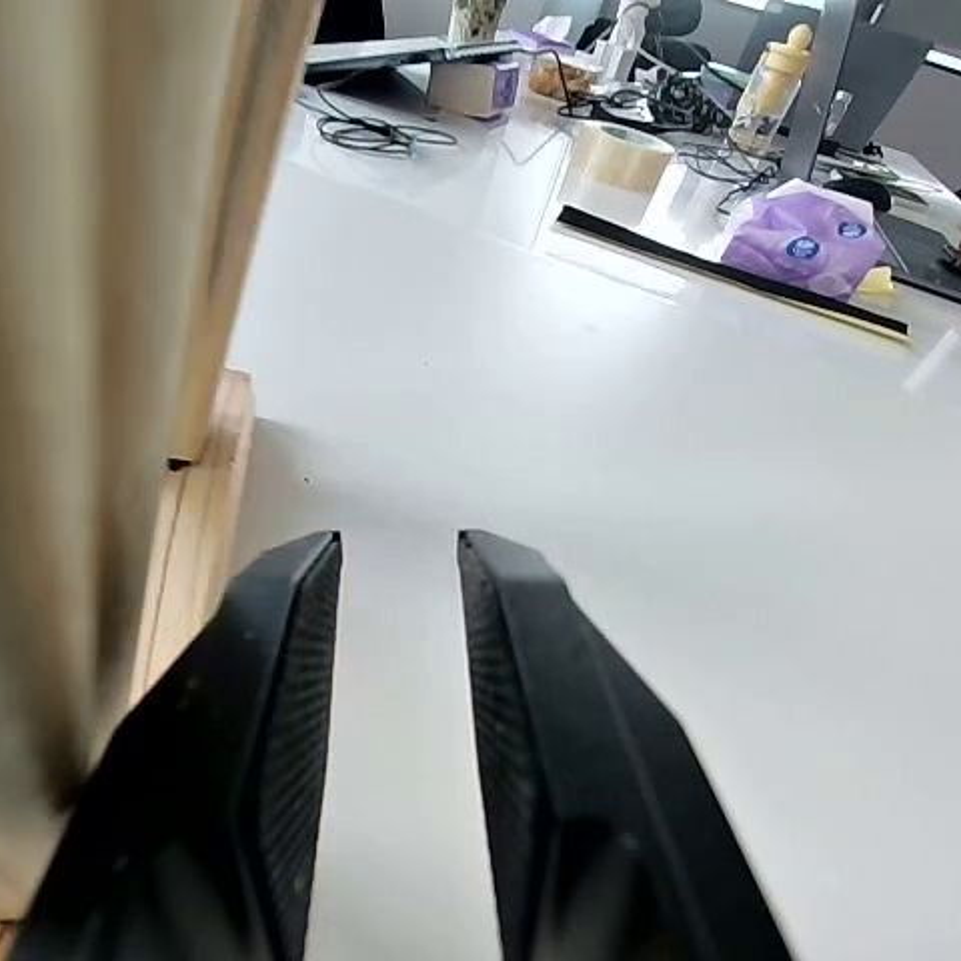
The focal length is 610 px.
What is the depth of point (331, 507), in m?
0.228
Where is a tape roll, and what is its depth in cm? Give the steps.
Position in the image: (621, 159)
Edge pixels: (578, 146), (665, 168)
Apparent span = sqrt((665 - 578)^2 + (168 - 146)^2) = 90 px
True span ≈ 10.2 cm
Distance = focal length * true span / apparent span = 610 * 10.2 / 90 = 69.1 cm
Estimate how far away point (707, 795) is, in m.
0.057
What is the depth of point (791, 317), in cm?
46.9
